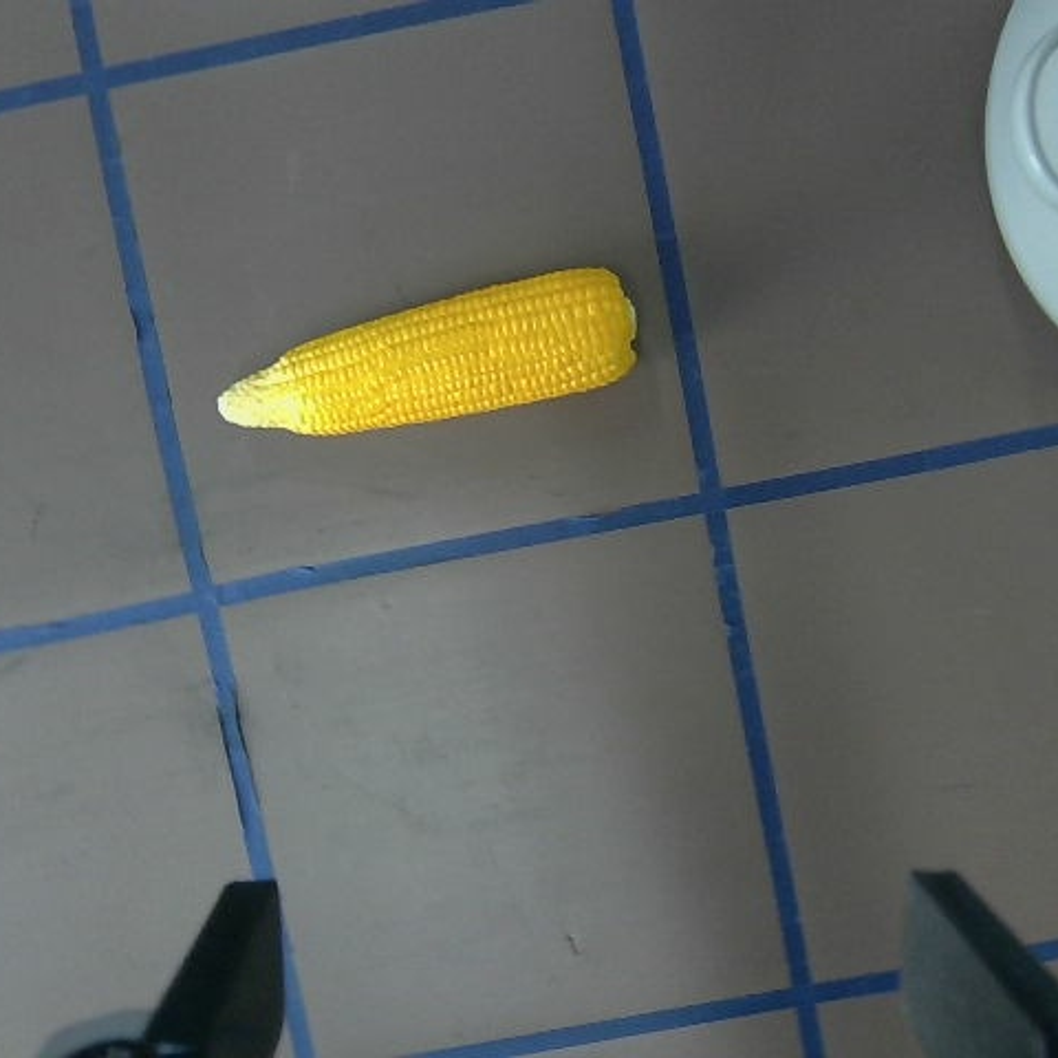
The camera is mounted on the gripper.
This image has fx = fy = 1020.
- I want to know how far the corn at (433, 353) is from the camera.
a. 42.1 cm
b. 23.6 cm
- a.
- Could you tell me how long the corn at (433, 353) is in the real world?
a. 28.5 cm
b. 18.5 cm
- b.
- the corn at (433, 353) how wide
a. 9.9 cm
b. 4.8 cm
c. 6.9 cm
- b.
